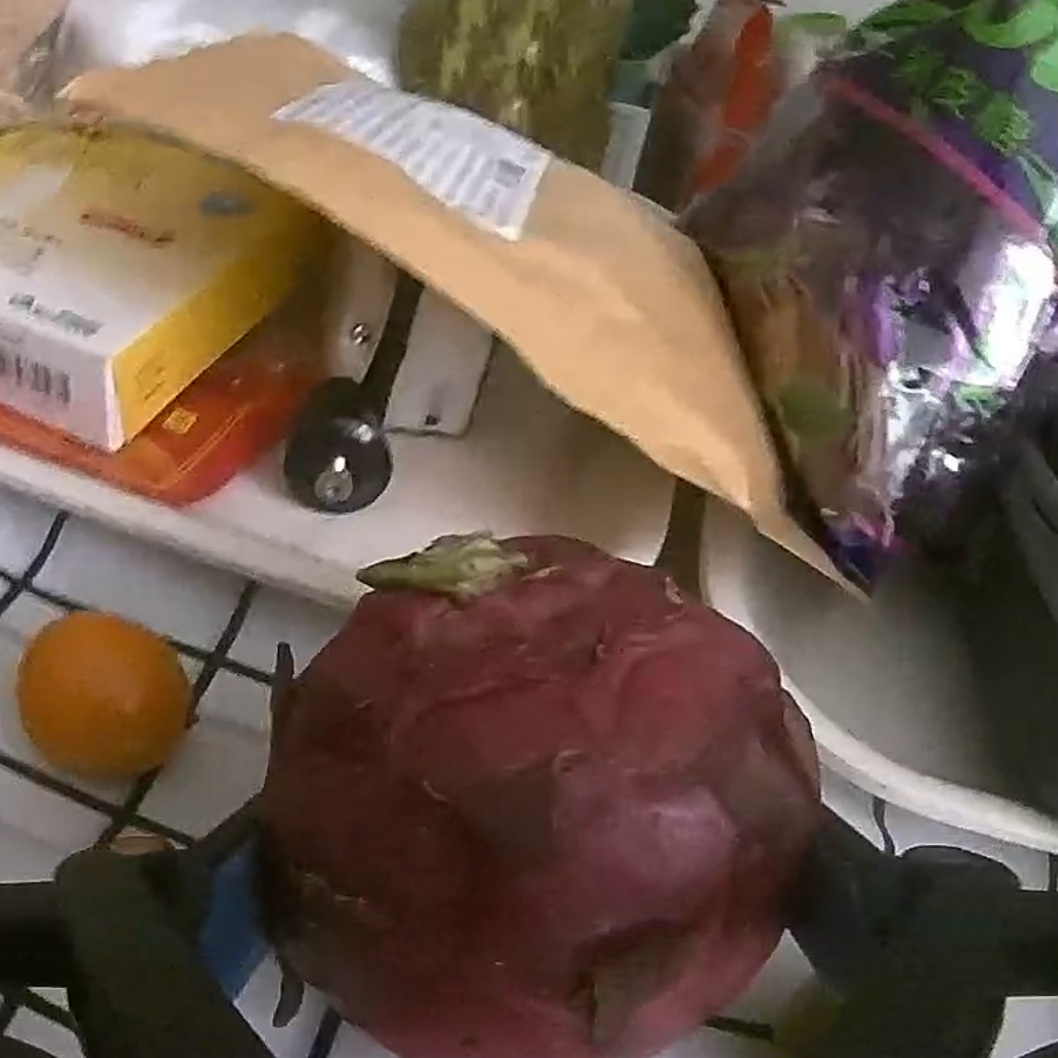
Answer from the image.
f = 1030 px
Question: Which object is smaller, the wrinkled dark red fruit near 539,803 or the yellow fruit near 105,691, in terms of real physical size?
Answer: yellow fruit

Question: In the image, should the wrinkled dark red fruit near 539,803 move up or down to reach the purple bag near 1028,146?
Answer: up

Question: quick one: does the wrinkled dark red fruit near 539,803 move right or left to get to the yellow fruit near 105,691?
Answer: left

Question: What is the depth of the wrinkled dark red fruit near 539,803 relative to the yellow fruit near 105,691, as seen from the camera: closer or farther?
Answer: closer

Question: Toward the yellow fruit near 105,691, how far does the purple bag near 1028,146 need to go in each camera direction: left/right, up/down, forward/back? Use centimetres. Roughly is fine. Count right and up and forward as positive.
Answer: -18, -12, -4

